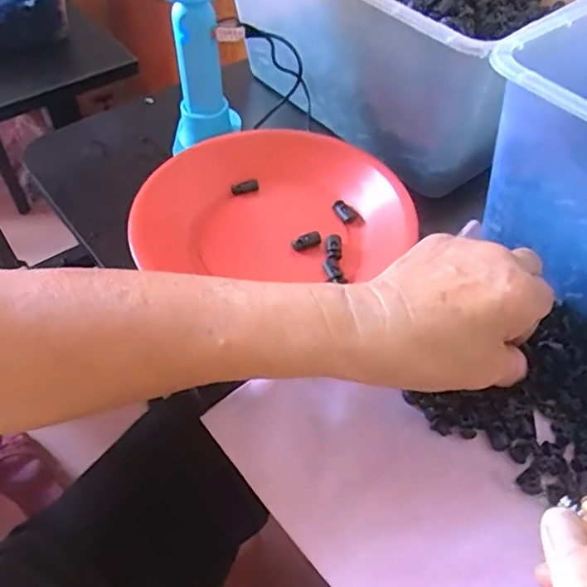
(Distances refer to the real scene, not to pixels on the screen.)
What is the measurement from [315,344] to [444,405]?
108 mm

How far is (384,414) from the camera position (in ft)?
1.108

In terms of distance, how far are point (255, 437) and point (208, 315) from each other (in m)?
0.087

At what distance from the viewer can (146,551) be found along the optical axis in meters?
0.552

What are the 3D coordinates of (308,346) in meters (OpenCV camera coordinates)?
(0.007, 0.025, 0.271)

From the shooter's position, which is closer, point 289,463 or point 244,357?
point 244,357

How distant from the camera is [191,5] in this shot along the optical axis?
407mm

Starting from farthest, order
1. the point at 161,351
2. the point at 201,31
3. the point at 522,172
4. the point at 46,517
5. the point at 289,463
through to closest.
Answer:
the point at 46,517
the point at 201,31
the point at 522,172
the point at 289,463
the point at 161,351

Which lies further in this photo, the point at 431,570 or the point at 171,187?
the point at 171,187

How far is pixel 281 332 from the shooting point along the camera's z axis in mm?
272

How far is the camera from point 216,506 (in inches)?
22.69

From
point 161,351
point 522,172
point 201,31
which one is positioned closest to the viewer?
point 161,351

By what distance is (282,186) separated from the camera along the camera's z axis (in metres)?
0.460

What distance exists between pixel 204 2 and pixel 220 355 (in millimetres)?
269

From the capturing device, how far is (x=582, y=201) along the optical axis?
1.065 ft

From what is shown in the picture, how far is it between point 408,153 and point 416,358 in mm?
214

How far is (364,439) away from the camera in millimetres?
328

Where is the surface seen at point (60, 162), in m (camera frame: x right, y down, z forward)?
(-0.191, -0.107, 0.477)

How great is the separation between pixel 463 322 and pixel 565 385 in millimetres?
112

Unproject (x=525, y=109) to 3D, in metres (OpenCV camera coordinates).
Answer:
(0.129, -0.102, 0.324)

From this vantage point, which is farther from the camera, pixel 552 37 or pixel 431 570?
pixel 552 37

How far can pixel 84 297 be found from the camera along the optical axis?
27.6 cm

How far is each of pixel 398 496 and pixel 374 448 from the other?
2.8 centimetres
